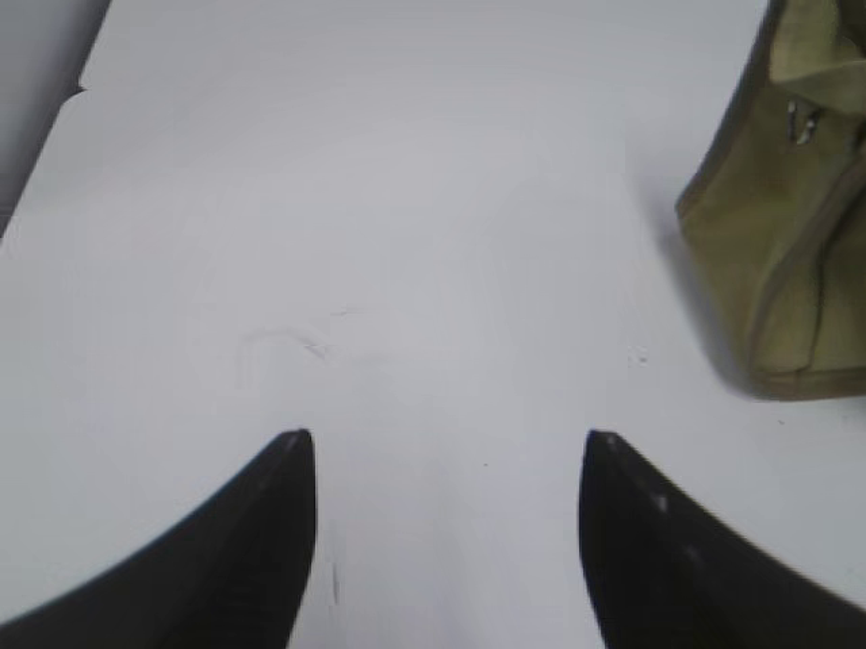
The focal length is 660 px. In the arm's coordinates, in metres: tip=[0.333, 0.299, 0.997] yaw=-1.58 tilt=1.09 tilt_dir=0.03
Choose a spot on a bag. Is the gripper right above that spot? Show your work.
Bag: at (799, 257)
Going straight down, the gripper lands: below the image
Offset right in the image ≈ 0.173 m
Offset up in the image ≈ 0.189 m
Image right, in the arm's axes = (cos(yaw), sin(yaw)) = (cos(-1.58), sin(-1.58)) = (-0.009, -1.000)
Image up, in the arm's axes = (-sin(yaw), cos(yaw)) = (1.000, -0.009)
Move = offset right × image right + offset up × image up = 0.173 × (-0.009, -1.000) + 0.189 × (1.000, -0.009) = (0.187, -0.175) m
New position = tip + move = (0.333, 0.299) + (0.187, -0.175) = (0.520, 0.124) m
Distance to move = √(0.187² + (-0.175)²) = 0.256 m
Lined up (within 0.02 m)? 0.256 ≥ 0.02, so no
